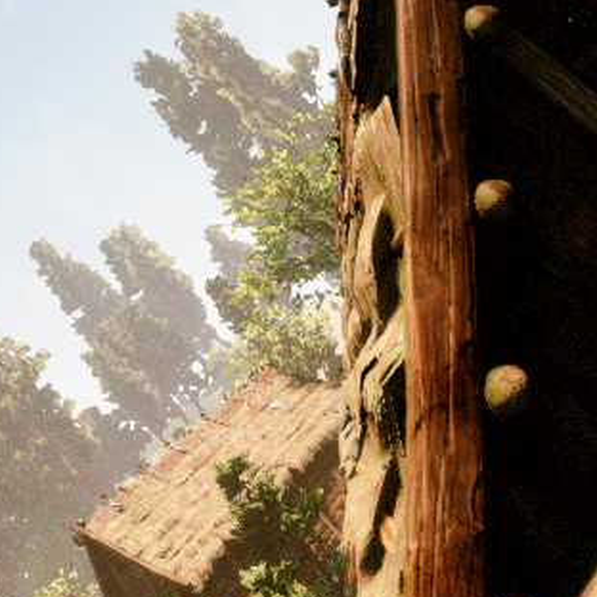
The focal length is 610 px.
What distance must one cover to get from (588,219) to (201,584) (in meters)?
23.3

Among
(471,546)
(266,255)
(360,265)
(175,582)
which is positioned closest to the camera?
(471,546)

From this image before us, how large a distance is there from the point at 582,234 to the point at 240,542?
23005 millimetres

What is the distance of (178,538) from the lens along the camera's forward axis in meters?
25.5

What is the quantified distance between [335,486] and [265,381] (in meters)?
7.59

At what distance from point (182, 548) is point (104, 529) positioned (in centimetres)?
399

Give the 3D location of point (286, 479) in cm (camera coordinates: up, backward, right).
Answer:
(-727, -2734, -43)

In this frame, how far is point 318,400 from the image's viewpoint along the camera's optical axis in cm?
3157

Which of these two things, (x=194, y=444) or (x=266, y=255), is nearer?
(x=194, y=444)

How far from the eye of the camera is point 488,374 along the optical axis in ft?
9.19

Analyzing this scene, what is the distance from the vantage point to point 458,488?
107 inches

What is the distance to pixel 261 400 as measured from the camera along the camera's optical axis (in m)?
32.7

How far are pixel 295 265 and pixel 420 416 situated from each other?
104ft

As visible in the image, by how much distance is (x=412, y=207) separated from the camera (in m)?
2.92

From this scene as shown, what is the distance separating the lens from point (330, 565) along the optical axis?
24.4 metres

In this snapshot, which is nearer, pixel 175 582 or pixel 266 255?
pixel 175 582

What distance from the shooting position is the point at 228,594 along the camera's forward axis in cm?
2436

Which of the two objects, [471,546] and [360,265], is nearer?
[471,546]

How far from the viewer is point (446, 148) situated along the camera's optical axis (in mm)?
2954

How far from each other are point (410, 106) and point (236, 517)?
2230 cm

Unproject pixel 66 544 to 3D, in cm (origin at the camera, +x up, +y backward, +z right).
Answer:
(-2807, -7986, -2725)

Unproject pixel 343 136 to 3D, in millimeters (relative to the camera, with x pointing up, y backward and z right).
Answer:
(2447, -8853, 685)

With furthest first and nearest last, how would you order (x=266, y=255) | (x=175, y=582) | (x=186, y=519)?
(x=266, y=255)
(x=186, y=519)
(x=175, y=582)
